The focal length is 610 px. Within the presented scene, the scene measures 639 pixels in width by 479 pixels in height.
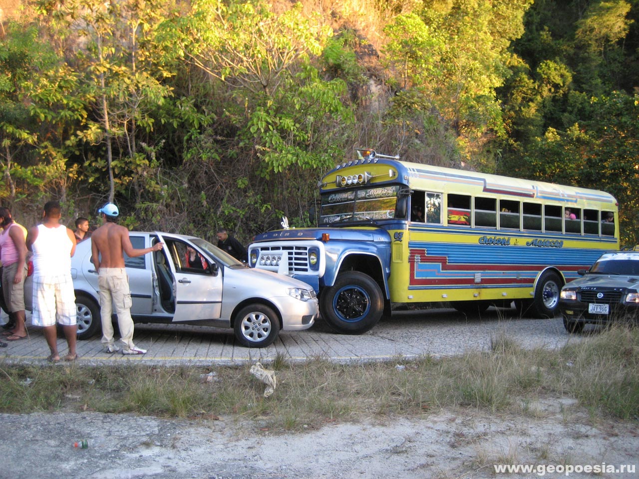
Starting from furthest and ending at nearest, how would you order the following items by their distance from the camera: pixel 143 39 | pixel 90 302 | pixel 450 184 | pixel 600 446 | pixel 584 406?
1. pixel 143 39
2. pixel 450 184
3. pixel 90 302
4. pixel 584 406
5. pixel 600 446

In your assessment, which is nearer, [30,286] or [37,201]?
[30,286]

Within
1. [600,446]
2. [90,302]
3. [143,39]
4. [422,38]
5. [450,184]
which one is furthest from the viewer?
[422,38]

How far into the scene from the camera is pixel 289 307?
8.59m

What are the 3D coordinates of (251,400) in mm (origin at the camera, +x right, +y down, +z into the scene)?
(-677, 1598, 6043)

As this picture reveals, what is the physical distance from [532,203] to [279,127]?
606 cm

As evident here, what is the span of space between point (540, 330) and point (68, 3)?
12.8 metres

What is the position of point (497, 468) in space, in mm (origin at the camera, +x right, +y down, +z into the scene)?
(1364, 1754, 4664)

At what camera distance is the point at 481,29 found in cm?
2575

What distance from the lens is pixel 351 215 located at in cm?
1161

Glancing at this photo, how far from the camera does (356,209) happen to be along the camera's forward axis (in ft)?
37.9

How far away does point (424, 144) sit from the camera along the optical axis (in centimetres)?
1886

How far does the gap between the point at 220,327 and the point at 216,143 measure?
803 centimetres

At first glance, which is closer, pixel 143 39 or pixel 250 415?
pixel 250 415

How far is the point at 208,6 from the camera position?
1375 cm

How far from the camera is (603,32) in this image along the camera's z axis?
31.0 metres

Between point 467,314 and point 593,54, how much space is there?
22.5 metres

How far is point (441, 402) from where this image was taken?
621cm

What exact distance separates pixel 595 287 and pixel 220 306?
6.51 m

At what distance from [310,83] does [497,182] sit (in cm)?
507

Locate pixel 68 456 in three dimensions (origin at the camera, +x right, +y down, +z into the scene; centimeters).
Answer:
(-195, 169, 474)

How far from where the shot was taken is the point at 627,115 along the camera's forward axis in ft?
64.2

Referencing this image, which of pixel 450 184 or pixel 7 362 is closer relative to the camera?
pixel 7 362
